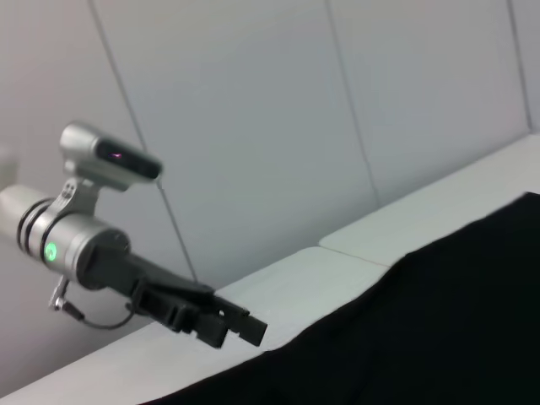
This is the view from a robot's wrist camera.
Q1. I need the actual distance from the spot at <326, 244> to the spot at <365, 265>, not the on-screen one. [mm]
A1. 139 millimeters

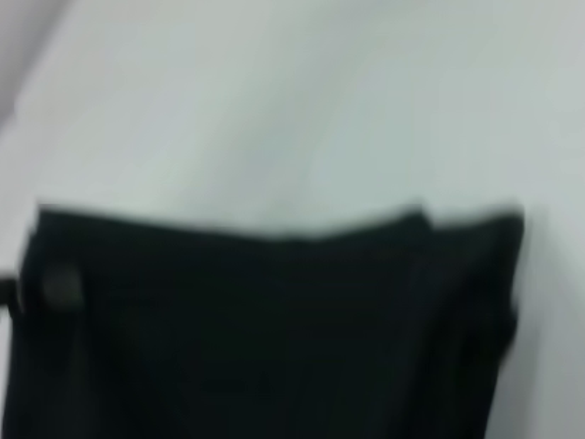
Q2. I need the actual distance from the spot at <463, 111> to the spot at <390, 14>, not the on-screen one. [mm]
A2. 117 millimeters

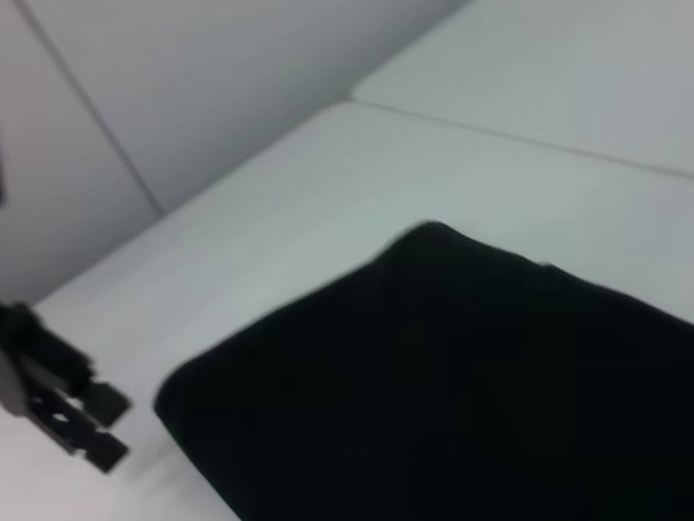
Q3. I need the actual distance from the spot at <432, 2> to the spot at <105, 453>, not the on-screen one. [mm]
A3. 645 millimeters

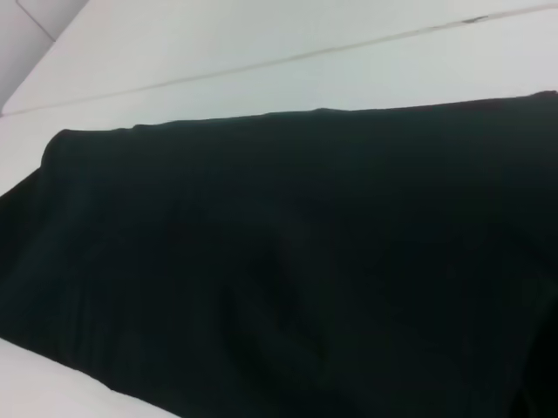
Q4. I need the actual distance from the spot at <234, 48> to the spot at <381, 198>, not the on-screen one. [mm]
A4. 298 millimeters

